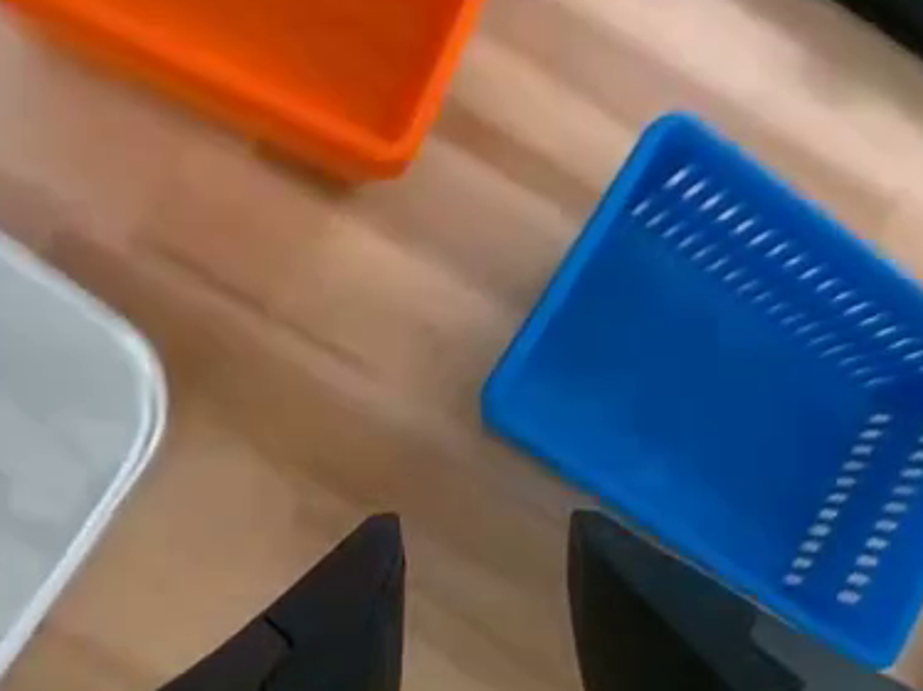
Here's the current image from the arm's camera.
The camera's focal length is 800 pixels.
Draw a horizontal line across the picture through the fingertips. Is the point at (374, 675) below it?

yes

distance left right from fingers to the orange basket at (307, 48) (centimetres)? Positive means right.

-5.0

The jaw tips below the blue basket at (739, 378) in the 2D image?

yes

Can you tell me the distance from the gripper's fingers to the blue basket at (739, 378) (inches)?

9.1

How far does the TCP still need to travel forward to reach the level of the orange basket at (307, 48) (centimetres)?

22.3

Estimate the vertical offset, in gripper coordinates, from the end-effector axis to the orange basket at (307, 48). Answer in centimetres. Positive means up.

7.7

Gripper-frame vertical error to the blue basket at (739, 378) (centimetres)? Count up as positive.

-4.1

